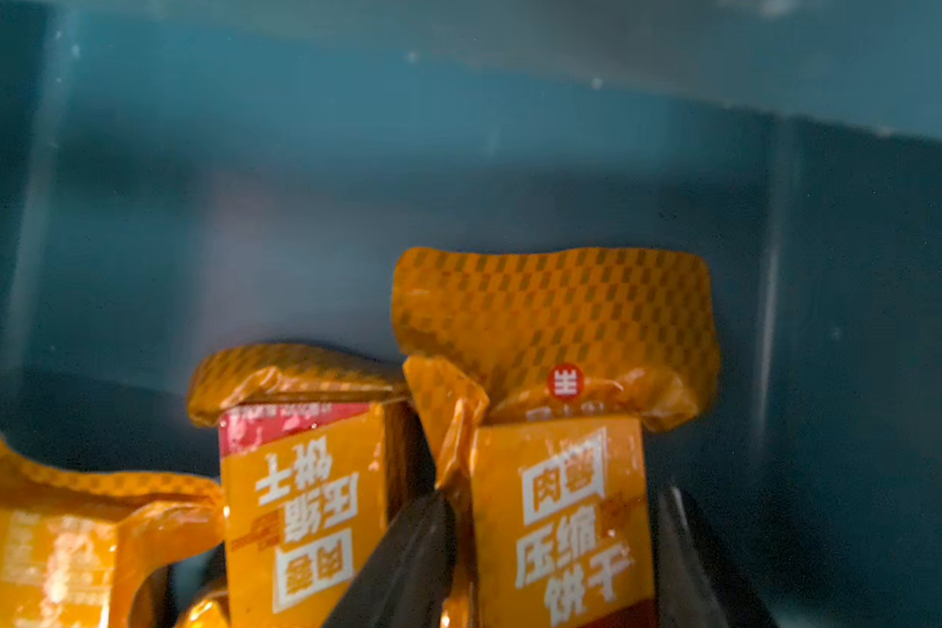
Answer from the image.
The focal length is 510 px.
remaining gripper advance to the orange cookie packet at (562, 350) (centimeters)? Answer in a sentence.

The forward offset of the orange cookie packet at (562, 350) from the gripper's fingertips along the approach axis is 1.9 centimeters.

Using the camera on my hand, how far up or down is the orange cookie packet at (562, 350) from where I point (centimeters)? Answer in a sentence.

In tool coordinates, the vertical delta from the gripper's pointing axis to the orange cookie packet at (562, 350) is 2.6 centimeters up.

I need to line up with the orange cookie packet at (562, 350). How far sideways (centimeters)? Answer in a sentence.

The lateral offset of the orange cookie packet at (562, 350) from the gripper fingertips is 0.3 centimeters to the right.

